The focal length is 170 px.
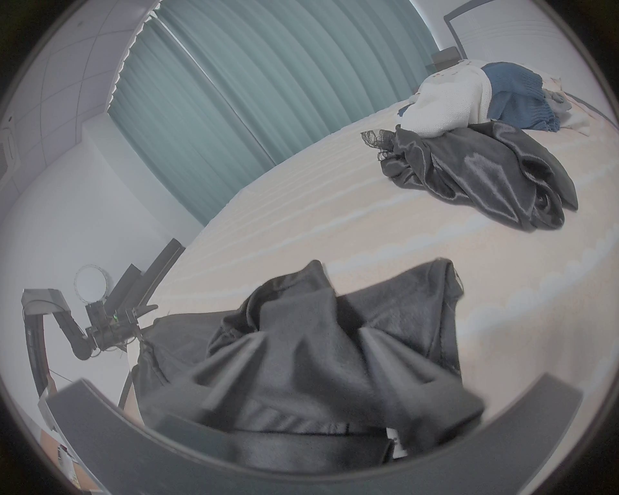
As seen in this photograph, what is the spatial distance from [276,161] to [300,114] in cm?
49.0

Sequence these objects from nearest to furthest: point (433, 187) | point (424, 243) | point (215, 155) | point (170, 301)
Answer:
point (424, 243) < point (433, 187) < point (170, 301) < point (215, 155)

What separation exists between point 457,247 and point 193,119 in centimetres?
213.3

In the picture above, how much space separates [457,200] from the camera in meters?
0.123

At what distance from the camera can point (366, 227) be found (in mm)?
181

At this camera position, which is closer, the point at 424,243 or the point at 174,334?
the point at 424,243

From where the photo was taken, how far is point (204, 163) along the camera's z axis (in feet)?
5.203

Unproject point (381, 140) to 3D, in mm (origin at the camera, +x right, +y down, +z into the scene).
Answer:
(103, -153, 202)

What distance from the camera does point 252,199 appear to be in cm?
69.0

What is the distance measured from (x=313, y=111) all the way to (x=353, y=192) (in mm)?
1321

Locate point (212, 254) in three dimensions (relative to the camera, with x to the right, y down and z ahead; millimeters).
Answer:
(-292, 21, 465)

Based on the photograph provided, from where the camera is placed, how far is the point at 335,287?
0.493 feet

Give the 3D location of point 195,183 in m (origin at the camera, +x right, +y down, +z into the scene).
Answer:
(-1.454, -0.814, 1.798)

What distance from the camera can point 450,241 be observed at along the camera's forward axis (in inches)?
4.42

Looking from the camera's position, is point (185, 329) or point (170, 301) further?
point (170, 301)

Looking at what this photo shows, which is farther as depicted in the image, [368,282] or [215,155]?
[215,155]

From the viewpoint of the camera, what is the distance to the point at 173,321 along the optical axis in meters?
0.293

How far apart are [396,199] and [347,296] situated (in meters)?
0.133

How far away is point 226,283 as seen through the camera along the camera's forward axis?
279 mm

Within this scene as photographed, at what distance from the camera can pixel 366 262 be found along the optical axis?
0.150 m

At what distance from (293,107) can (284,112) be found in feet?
0.304

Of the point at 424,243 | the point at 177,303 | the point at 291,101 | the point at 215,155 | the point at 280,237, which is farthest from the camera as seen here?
the point at 215,155

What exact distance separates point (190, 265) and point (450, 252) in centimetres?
73.6
